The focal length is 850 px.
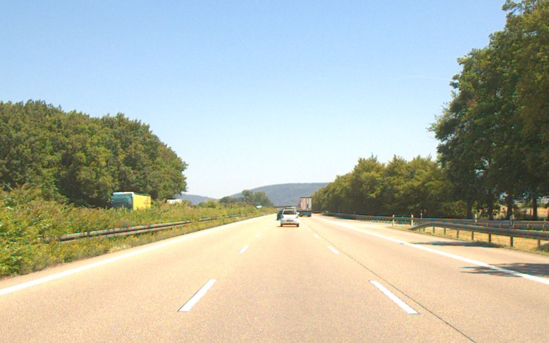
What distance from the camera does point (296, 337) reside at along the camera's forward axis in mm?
10315

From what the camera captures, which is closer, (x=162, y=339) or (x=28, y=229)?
(x=162, y=339)

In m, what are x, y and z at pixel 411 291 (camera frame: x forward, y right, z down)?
(16.17, 2.61, 2.19)

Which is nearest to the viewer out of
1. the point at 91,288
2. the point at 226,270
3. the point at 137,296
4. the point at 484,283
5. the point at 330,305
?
the point at 330,305

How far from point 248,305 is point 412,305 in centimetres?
268

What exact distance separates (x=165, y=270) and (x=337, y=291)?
269 inches

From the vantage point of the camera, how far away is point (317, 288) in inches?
660

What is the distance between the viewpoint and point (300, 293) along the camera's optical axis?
15.8 metres

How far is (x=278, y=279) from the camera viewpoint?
62.4ft

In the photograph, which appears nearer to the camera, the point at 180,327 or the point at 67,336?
the point at 67,336

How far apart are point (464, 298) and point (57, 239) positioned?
14.0 m

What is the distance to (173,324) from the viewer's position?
37.5ft

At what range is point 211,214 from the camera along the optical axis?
7830 cm

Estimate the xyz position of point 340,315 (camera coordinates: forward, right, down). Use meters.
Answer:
(12.43, 0.97, 2.01)

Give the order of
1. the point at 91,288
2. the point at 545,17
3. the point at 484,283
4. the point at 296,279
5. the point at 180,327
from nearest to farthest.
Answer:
the point at 180,327 < the point at 91,288 < the point at 484,283 < the point at 296,279 < the point at 545,17

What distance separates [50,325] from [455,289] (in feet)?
27.4

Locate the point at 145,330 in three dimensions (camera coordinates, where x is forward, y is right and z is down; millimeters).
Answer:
(10904, -1642, 1929)

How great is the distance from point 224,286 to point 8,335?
7.21m

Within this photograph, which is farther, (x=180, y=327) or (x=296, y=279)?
(x=296, y=279)

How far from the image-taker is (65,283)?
58.3 feet

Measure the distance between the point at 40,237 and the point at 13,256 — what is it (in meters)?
2.80

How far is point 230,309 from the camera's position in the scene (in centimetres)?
1320

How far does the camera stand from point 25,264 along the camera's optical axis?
20.2 meters
